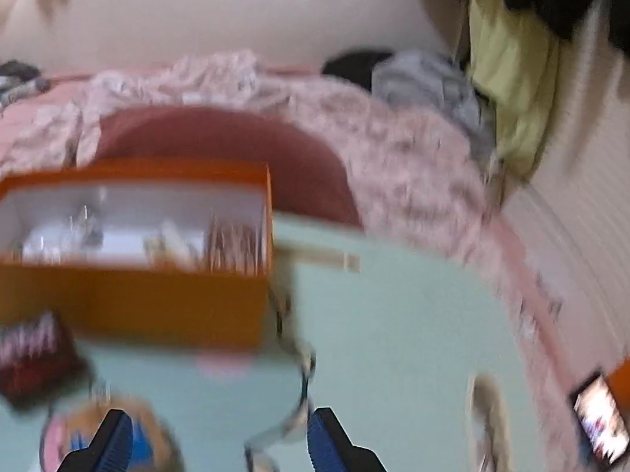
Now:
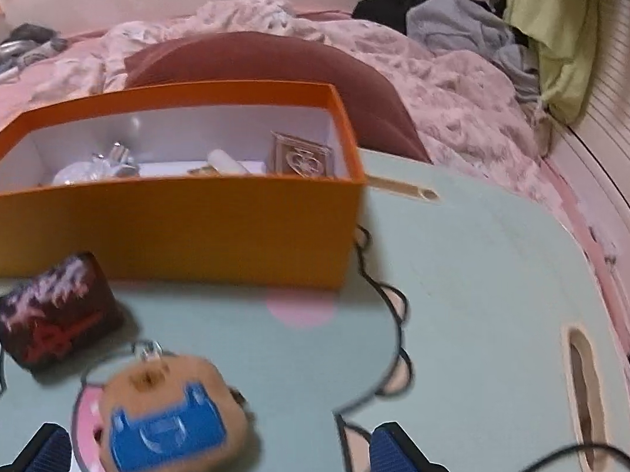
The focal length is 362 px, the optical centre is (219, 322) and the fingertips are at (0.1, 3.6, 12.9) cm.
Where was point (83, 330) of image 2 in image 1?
[51, 373]
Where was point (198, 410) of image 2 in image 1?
[136, 440]
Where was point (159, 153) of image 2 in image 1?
[121, 218]
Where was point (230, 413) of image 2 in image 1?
[160, 444]
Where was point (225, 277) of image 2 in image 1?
[164, 335]
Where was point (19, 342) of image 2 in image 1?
[1, 380]
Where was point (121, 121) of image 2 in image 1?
[89, 190]
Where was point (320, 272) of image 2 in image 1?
[241, 337]
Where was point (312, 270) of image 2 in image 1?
[233, 335]
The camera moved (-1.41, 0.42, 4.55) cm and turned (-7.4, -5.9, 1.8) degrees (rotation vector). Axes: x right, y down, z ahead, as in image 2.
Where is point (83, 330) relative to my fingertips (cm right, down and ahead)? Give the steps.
Match in image 1: (51, 373)
Lens distortion: too large to triangulate
Depth ≈ 15.9 cm
Right of the camera ≈ -6.3 cm
Down from the camera ≈ 0.4 cm
Offset = (right, down, depth) - fingertips = (-6.3, 0.4, 15.9) - (0.1, 3.6, 12.9) = (-6.4, -3.2, 3.0) cm
Between the fingers? no
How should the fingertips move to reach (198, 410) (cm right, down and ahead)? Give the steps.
Match in image 1: (136, 440)
Lens distortion: too large to triangulate
Depth ≈ 11.9 cm
Right of the camera = (x - centre x) · depth / focal length = (198 - 219) · 11.9 / 362 = -0.7 cm
Down from the camera = (y - centre y) · depth / focal length = (410 - 322) · 11.9 / 362 = 2.9 cm
Offset = (right, down, depth) - fingertips = (-0.7, 2.9, 11.9) - (0.1, 3.6, 12.9) = (-0.8, -0.7, -1.0) cm
Between the fingers? yes
